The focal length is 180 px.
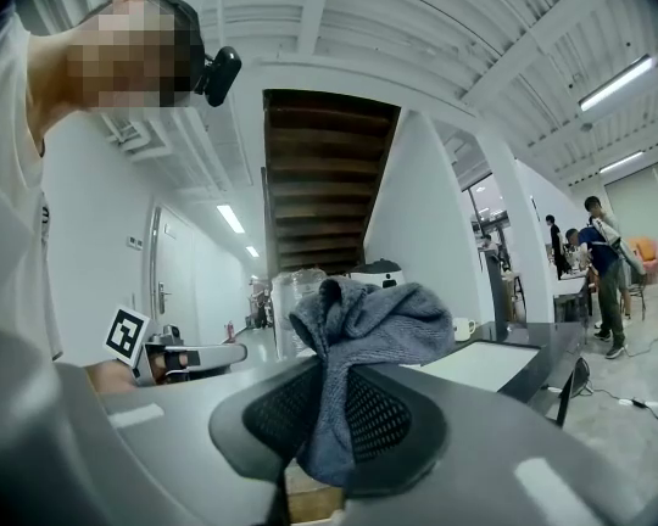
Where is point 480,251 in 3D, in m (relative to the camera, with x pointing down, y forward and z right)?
(-0.116, 1.464, 1.460)

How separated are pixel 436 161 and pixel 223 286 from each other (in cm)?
404.5

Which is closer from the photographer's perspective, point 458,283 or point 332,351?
point 332,351

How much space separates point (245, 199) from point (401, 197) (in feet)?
7.32

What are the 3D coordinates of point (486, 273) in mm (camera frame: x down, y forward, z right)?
(97, 1442, 1523)

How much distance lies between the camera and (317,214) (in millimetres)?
2170

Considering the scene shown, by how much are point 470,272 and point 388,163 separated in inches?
60.06

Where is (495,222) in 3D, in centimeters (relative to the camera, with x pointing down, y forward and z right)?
(-142.8, 490.6, 567.8)

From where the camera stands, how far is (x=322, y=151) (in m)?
1.72

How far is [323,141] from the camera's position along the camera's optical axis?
1578 millimetres

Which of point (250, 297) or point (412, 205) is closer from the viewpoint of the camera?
point (412, 205)

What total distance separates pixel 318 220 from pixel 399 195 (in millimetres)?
1049

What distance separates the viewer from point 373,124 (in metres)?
1.56

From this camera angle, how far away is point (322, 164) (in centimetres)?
178.1

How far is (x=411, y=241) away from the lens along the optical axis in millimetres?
1745

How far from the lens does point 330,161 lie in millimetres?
1805

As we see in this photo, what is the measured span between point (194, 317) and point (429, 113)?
3737mm

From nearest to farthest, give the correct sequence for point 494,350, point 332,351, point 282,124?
point 332,351, point 494,350, point 282,124

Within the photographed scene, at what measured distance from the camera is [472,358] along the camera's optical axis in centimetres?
52.7

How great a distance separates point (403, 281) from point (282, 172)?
5.469 feet

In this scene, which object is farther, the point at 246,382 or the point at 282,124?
the point at 282,124

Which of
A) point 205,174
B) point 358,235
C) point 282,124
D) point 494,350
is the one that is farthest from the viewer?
point 358,235

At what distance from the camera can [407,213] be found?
69.24 inches
